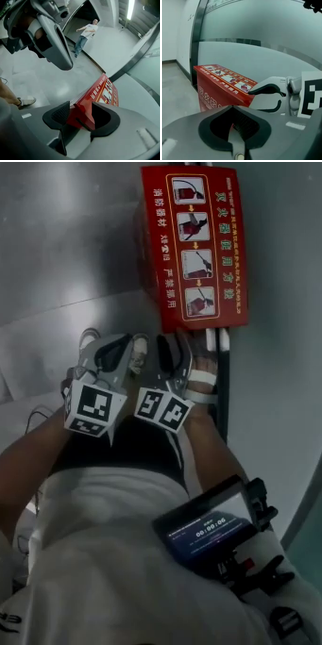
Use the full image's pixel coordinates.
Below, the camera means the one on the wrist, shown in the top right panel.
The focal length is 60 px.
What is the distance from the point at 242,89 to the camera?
0.230 metres

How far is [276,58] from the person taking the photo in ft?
1.096

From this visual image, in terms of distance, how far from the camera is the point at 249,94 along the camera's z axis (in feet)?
0.589

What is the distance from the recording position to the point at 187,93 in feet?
2.353

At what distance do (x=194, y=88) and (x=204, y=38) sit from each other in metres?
0.869

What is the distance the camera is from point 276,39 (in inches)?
11.71

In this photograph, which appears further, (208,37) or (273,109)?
(208,37)

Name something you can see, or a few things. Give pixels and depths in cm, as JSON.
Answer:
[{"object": "box", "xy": [223, 84], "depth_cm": 22.6}]

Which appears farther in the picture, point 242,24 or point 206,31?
point 206,31

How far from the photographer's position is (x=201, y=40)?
1.897ft

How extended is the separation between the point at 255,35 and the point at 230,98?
407mm

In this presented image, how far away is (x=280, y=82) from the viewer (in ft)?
0.453

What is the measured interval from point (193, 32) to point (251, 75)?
958 millimetres

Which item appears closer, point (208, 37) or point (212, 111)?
point (212, 111)

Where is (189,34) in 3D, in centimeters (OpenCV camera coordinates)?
(-90.1, -81.3, 62.5)

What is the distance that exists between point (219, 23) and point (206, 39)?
24.8cm

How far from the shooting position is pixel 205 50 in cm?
59.6

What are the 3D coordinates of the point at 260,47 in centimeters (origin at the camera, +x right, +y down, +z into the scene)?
(12.5, -20.3, 35.2)
